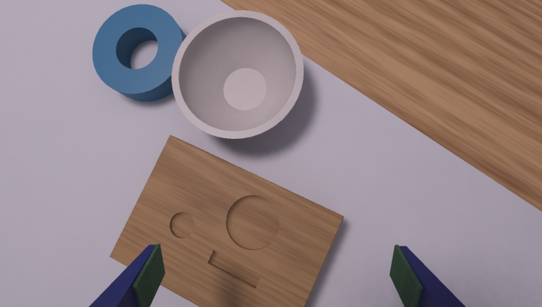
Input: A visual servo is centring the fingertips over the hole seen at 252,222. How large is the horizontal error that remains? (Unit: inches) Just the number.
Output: 0.9
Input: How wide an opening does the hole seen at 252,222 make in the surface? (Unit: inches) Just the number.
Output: 1.4
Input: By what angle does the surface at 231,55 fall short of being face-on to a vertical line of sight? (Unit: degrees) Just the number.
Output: 44
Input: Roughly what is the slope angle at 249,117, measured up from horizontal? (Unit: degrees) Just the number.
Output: 44
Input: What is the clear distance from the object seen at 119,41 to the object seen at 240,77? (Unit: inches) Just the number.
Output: 0.3
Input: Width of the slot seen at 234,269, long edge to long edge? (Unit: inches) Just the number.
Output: 0.3
